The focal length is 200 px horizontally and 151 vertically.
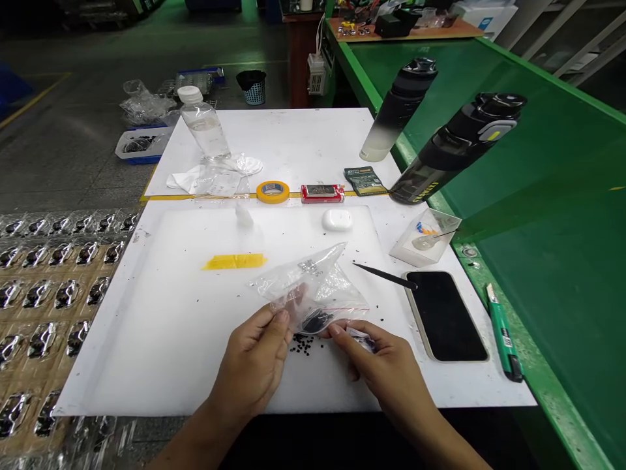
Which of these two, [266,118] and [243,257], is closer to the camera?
[243,257]

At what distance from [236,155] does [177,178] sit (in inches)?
6.68

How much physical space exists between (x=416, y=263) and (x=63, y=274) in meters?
0.71

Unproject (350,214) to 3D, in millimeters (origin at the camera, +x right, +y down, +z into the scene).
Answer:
(67, -51, 401)

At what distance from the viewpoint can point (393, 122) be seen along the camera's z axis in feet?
1.41

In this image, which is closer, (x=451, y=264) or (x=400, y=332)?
(x=400, y=332)

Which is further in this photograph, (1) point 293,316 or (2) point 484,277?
(2) point 484,277

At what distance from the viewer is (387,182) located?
49.5 cm

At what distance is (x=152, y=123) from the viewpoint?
1.57m

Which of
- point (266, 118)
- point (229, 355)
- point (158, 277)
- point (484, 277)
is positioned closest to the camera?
point (229, 355)

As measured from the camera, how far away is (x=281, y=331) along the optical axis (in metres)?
0.20

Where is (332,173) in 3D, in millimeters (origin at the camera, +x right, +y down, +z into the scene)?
(43, -195, 503)

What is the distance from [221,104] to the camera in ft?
6.08

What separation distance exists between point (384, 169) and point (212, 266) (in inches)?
18.98

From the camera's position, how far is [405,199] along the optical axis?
45.6cm

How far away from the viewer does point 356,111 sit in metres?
0.65

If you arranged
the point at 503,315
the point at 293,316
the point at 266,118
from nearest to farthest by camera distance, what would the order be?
the point at 293,316, the point at 503,315, the point at 266,118

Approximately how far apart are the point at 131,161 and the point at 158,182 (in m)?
1.63

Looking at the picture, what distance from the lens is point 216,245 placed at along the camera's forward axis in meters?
0.34

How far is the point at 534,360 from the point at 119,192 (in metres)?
2.21

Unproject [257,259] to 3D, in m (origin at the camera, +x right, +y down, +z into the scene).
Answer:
(-0.097, 0.057, 0.339)

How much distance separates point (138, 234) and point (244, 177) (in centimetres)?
27.5

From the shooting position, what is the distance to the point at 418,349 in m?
0.31
